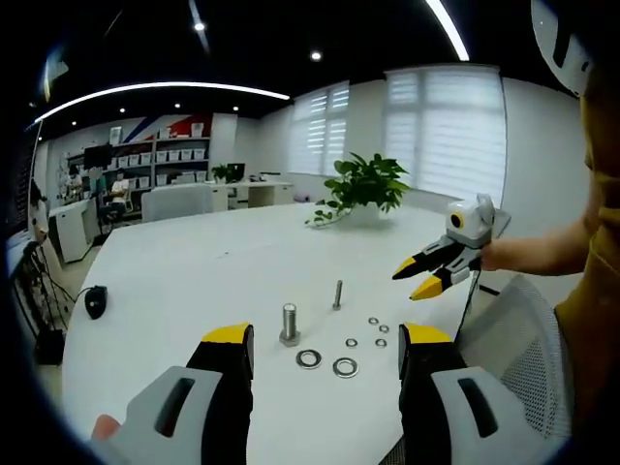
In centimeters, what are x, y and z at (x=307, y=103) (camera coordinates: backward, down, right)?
(-366.6, -284.9, -27.9)

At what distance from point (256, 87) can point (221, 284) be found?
185.83 inches

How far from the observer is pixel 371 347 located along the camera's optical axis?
27.9 centimetres

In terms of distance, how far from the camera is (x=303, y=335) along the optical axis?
0.299m

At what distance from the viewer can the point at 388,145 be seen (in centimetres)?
256.0

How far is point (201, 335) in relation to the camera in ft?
0.844

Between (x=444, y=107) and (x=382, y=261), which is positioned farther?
(x=444, y=107)

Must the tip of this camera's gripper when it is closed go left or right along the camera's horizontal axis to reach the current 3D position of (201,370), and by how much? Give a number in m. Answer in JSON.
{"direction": "left", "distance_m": 0.051}

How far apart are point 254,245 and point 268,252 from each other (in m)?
0.077

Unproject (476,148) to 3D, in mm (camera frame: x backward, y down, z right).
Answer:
(-1703, -1032, 1806)

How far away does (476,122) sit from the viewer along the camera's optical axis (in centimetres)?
161.1

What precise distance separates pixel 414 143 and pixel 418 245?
2137 millimetres

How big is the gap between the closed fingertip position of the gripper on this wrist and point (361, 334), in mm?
225

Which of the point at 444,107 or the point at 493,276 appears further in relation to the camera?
the point at 444,107

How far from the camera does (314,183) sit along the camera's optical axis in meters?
3.723

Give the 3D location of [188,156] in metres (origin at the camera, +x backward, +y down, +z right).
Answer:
(-3.800, -1.903, -3.107)

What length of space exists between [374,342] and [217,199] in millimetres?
2807

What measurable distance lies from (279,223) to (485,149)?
7.831ft

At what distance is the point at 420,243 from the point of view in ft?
2.664

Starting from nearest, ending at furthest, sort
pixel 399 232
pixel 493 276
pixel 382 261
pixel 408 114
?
pixel 382 261 < pixel 399 232 < pixel 493 276 < pixel 408 114

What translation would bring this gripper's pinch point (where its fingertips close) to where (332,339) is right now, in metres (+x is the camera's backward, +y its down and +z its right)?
(-0.179, 0.102, 0.015)

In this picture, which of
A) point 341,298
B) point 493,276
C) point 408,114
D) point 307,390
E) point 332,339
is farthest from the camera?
point 408,114

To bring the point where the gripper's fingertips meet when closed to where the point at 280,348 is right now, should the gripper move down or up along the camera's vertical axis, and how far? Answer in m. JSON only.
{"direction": "down", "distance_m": 0.105}

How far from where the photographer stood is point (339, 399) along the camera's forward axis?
0.190m

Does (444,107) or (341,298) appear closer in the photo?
(341,298)

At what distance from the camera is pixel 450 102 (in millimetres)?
1773

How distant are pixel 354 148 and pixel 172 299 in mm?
3186
